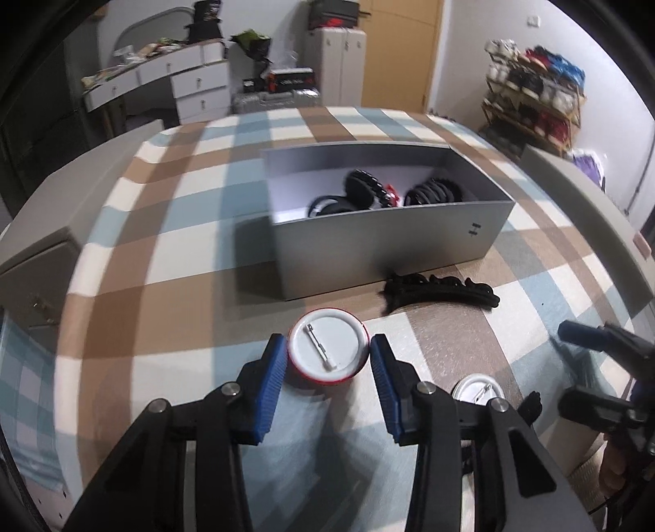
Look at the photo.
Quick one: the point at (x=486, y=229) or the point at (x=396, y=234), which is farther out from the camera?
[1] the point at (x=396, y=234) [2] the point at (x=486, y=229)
[2]
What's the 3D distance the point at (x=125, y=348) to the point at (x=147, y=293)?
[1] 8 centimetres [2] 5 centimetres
[2]
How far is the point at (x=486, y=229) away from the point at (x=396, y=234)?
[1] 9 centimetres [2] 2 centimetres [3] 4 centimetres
[1]
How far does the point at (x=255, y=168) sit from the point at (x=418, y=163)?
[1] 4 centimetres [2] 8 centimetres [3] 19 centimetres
[3]
